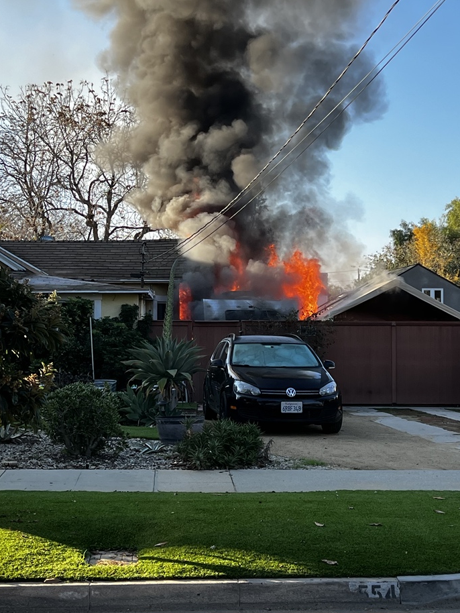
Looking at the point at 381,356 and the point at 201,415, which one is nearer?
the point at 201,415

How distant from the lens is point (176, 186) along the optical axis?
23274 mm

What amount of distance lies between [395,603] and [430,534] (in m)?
0.99

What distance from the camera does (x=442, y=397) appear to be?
52.9ft

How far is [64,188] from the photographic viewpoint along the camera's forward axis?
32943 mm

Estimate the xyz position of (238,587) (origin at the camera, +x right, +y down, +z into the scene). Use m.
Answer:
(0.06, 1.84, 4.69)

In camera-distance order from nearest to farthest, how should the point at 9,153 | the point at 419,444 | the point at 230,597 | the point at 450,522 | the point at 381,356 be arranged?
the point at 230,597 < the point at 450,522 < the point at 419,444 < the point at 381,356 < the point at 9,153

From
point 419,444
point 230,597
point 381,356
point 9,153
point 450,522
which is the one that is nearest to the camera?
point 230,597

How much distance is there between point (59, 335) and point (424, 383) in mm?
11716

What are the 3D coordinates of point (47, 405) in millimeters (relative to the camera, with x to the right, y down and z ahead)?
(-2216, 1203, 8695)

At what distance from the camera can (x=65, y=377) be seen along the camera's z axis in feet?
49.6

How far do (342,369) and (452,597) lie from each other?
446 inches

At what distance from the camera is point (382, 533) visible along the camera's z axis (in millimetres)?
5563

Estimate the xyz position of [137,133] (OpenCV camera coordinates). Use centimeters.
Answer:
(-328, -612, 2504)

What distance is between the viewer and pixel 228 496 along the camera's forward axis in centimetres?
675

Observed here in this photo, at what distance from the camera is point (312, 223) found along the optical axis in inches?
861

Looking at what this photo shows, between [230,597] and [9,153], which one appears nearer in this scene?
[230,597]

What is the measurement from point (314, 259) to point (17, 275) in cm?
881

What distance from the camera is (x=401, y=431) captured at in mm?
11769

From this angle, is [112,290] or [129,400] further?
[112,290]

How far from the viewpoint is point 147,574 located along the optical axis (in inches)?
188

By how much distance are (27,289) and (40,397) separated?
0.93m

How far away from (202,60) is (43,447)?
53.6ft
